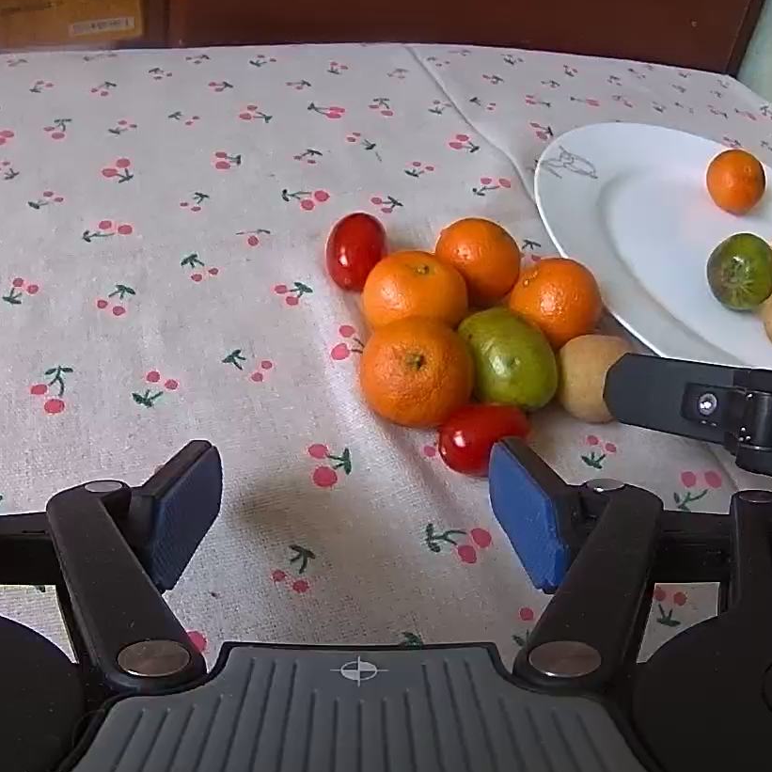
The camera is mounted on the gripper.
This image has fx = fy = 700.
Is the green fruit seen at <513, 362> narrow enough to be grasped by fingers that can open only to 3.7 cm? yes
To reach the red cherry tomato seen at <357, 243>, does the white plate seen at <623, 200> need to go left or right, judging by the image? left
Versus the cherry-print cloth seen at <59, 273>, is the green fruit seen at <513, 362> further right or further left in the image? right
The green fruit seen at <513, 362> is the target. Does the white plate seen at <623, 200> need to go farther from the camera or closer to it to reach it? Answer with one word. closer
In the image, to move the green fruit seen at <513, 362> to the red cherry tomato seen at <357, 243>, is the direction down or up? up
